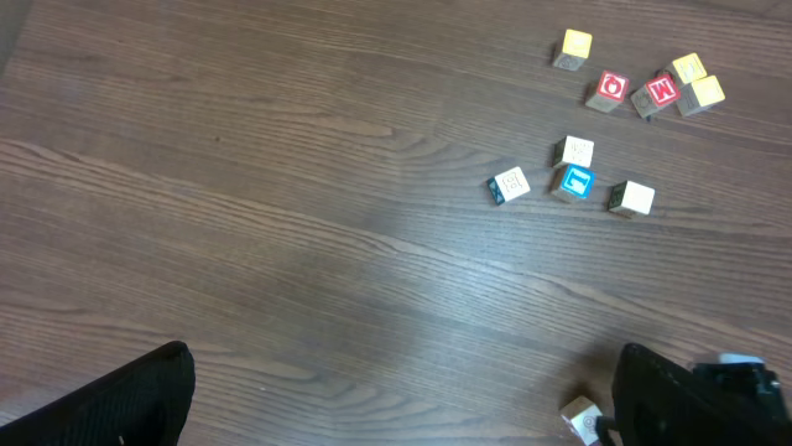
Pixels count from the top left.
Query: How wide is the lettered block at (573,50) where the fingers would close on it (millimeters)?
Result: 36 mm
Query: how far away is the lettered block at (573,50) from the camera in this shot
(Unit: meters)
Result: 0.450 m
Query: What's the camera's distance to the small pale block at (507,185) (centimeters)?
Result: 42.8 cm
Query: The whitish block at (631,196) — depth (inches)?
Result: 16.9 in
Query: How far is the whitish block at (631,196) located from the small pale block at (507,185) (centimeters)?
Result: 13.4 cm
